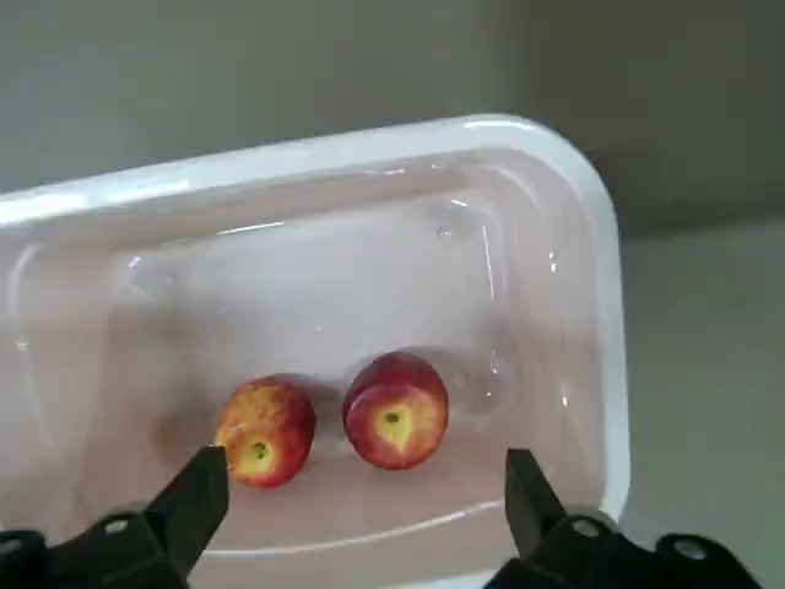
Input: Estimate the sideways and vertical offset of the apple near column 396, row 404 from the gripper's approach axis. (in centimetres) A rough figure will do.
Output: 1 cm right, then 3 cm down.
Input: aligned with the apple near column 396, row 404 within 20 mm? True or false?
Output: false
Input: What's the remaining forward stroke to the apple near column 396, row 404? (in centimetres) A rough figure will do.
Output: 15 cm forward.
